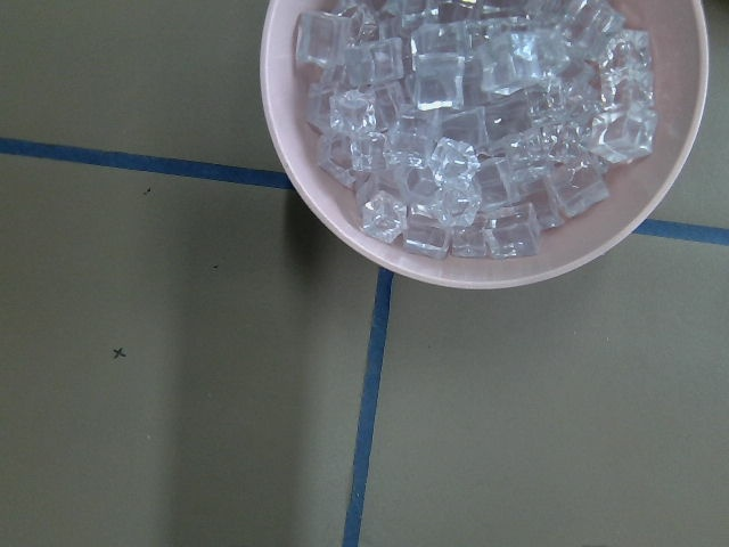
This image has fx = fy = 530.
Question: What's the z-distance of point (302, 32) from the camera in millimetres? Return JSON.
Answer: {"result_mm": 263}

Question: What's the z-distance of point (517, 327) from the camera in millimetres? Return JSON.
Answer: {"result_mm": 344}

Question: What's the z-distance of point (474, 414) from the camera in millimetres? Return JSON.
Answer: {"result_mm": 347}

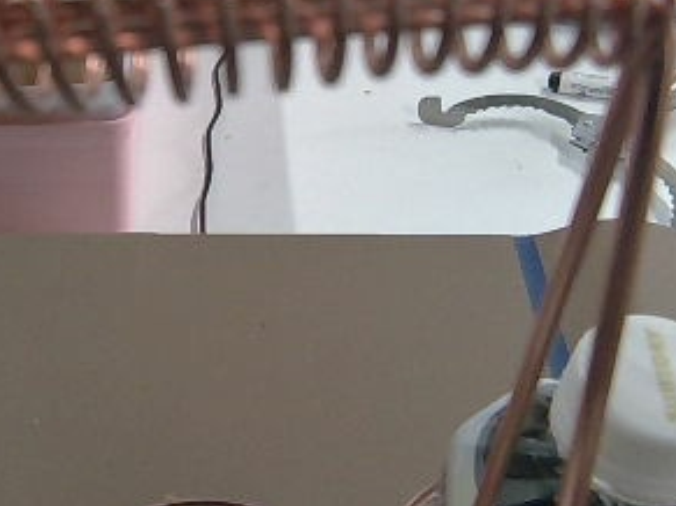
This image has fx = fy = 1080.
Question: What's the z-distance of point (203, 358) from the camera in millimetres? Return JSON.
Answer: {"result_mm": 482}

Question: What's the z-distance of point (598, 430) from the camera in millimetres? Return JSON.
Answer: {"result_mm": 139}

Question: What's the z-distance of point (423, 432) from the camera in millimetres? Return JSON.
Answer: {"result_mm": 461}

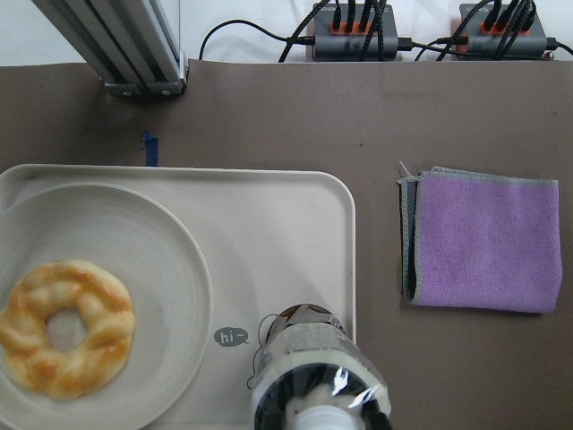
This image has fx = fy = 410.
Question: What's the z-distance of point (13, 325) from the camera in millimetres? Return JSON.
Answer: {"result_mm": 311}

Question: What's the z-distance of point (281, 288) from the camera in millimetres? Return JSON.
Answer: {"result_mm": 357}

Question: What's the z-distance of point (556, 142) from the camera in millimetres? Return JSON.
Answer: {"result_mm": 386}

